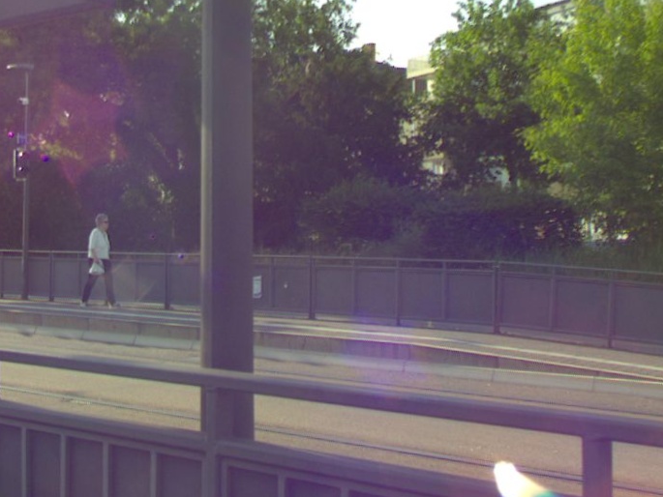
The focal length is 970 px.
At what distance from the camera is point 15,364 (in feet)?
36.9

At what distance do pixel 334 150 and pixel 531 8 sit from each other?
7.69 meters

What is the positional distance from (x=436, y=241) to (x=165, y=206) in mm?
11786

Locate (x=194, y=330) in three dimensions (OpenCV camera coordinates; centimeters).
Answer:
(-184, 107, 1297)

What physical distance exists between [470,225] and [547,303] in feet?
37.1

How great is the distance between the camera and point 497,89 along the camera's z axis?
109 feet

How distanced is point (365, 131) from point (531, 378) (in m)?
22.2

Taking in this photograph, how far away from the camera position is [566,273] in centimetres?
2395

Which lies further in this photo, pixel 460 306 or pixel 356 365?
pixel 460 306

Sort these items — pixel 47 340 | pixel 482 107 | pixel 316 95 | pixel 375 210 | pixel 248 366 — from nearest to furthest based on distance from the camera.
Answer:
pixel 248 366, pixel 47 340, pixel 375 210, pixel 482 107, pixel 316 95

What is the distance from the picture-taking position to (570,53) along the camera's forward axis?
2680 cm

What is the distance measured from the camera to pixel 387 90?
35.3 m

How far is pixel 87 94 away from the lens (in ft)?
92.4

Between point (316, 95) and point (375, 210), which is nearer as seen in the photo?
point (375, 210)

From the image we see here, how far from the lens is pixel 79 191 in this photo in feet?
110

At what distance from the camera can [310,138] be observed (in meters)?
32.0

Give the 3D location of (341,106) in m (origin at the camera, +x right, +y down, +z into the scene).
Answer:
(0.24, -4.69, 33.69)

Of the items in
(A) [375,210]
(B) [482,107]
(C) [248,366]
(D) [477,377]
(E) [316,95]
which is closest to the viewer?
(D) [477,377]

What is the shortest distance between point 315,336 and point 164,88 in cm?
1879

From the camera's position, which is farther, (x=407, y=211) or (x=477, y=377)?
(x=407, y=211)

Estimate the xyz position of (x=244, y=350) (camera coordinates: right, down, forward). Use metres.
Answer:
(-1.12, 1.28, 12.48)

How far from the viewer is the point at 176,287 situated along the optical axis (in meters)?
16.6

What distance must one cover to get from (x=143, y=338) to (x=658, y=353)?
21.2 feet
